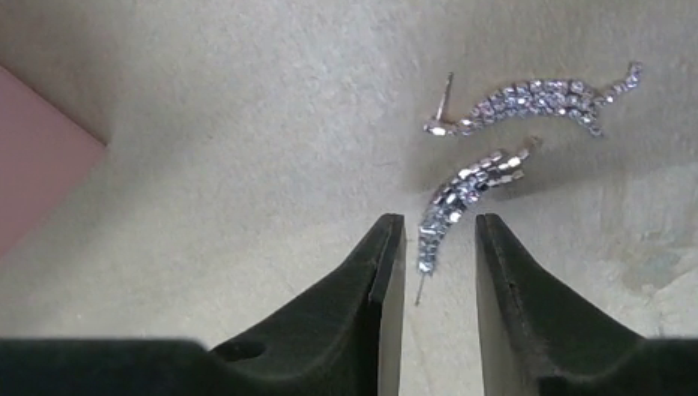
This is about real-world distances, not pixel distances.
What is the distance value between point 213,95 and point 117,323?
0.094m

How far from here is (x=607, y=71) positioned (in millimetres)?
130

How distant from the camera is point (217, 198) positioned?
0.175 metres

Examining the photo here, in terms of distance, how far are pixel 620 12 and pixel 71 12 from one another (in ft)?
0.390

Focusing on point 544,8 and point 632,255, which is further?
point 632,255

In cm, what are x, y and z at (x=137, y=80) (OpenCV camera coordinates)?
(-4.9, -2.8, 15.9)

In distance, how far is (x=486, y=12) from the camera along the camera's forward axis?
129 millimetres

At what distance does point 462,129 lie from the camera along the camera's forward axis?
14.3 centimetres

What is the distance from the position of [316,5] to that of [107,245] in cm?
9.9

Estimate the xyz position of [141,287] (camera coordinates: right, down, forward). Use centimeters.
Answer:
(-5.9, 2.6, 20.3)

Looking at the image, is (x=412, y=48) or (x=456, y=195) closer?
(x=412, y=48)

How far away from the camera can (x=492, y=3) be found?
0.419 feet

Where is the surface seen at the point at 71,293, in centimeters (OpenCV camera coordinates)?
(-8.2, 2.8, 21.0)

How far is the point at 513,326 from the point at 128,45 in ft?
0.366

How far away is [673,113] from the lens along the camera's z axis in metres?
0.132

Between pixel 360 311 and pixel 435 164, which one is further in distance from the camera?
pixel 435 164

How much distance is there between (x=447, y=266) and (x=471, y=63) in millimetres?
59

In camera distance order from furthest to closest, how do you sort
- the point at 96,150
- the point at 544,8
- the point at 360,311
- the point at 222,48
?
the point at 96,150, the point at 222,48, the point at 544,8, the point at 360,311

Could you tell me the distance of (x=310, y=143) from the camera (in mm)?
158

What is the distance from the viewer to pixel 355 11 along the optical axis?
0.136 m

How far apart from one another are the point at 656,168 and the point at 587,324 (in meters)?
0.076

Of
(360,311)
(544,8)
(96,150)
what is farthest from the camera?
(96,150)

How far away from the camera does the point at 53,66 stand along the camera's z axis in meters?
0.162
